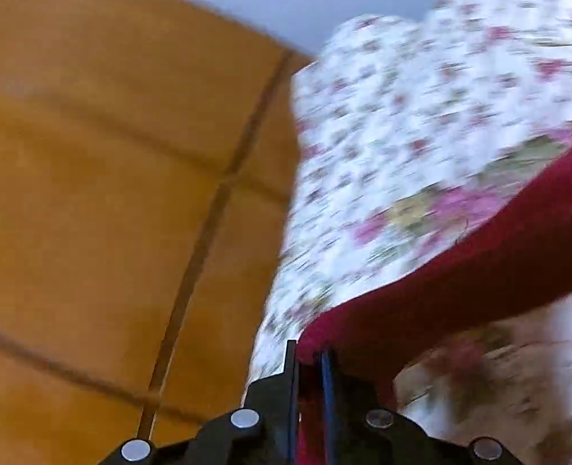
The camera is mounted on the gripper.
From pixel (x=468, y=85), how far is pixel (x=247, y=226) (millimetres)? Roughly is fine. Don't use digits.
four hundred nineteen millimetres
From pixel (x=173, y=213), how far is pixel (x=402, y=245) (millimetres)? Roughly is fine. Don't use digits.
three hundred eighty-four millimetres
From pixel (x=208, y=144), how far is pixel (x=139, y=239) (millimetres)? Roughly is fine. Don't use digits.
two hundred eighteen millimetres
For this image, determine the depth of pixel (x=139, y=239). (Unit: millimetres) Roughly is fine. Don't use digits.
five hundred forty-one millimetres
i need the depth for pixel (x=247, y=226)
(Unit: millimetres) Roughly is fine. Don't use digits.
six hundred nineteen millimetres
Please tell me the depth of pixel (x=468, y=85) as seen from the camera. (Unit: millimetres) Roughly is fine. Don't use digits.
three hundred forty-five millimetres
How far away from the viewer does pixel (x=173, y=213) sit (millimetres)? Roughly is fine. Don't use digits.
five hundred seventy-six millimetres
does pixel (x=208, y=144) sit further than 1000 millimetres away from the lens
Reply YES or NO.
NO
